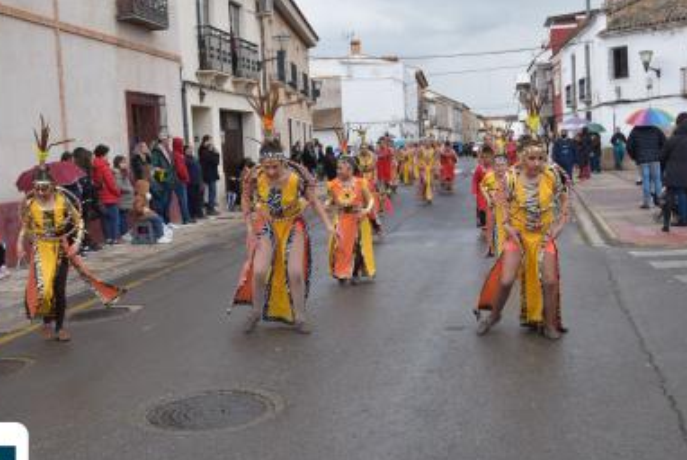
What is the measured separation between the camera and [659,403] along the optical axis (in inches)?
210

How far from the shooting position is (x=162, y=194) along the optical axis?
1780 centimetres

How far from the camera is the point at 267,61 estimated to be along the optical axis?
102ft

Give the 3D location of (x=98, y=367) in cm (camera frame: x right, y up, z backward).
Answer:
(-183, -103, -702)

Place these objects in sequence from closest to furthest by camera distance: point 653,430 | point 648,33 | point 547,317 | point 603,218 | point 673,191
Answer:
point 653,430 < point 547,317 < point 673,191 < point 603,218 < point 648,33

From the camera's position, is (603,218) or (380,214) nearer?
(603,218)

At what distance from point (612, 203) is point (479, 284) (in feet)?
34.0

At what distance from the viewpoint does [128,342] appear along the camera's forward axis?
793 centimetres

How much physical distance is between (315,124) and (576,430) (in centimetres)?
6717

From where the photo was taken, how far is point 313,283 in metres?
10.8

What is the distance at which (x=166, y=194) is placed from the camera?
1797 cm

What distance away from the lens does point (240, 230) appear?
18.5 meters

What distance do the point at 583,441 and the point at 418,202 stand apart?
65.8ft

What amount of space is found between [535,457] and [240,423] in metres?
1.74

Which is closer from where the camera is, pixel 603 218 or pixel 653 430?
pixel 653 430

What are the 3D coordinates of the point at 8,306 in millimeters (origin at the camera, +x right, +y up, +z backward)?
(-3608, -825, -10213)

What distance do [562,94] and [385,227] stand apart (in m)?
43.6

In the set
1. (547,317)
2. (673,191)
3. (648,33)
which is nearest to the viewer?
(547,317)

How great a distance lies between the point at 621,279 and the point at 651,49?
105ft

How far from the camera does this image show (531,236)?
7.31 meters

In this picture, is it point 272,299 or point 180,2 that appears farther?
point 180,2

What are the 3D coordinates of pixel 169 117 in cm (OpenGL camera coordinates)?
(-397, 258, -2157)

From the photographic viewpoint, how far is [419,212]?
21048mm
